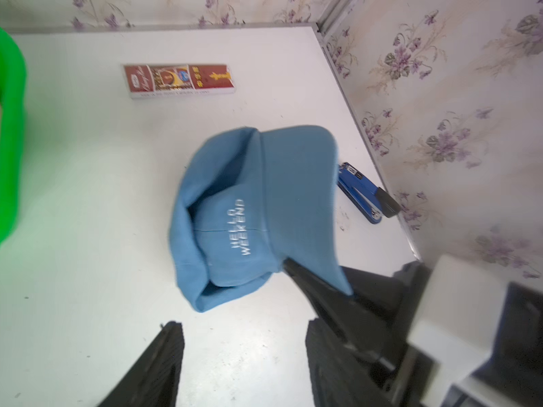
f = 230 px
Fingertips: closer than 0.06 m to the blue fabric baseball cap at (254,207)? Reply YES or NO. NO
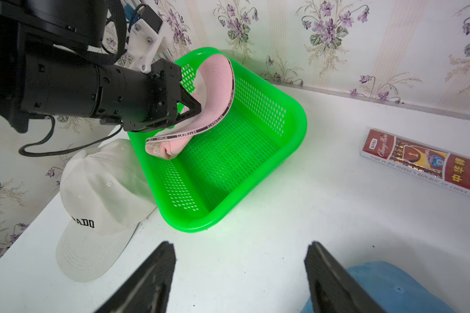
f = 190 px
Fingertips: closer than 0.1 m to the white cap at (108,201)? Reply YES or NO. NO
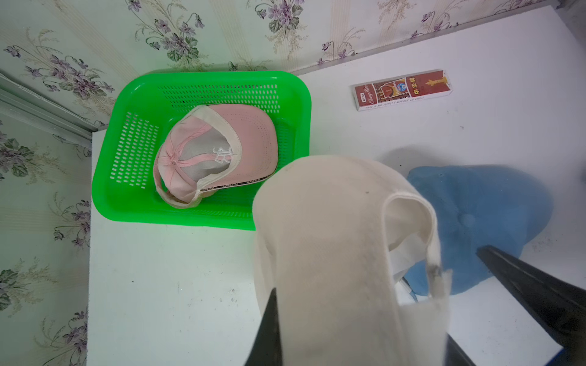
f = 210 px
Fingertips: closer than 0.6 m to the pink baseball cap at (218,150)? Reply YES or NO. YES
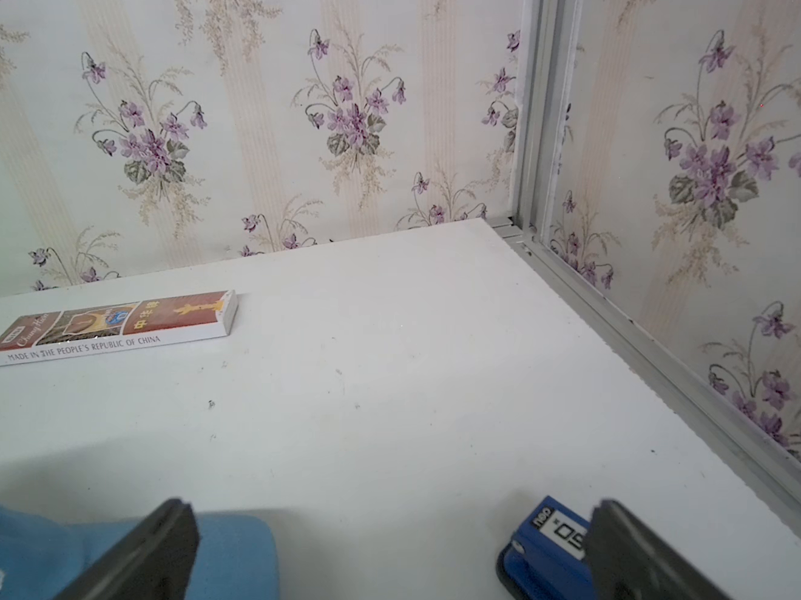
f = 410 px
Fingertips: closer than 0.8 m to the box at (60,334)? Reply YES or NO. YES
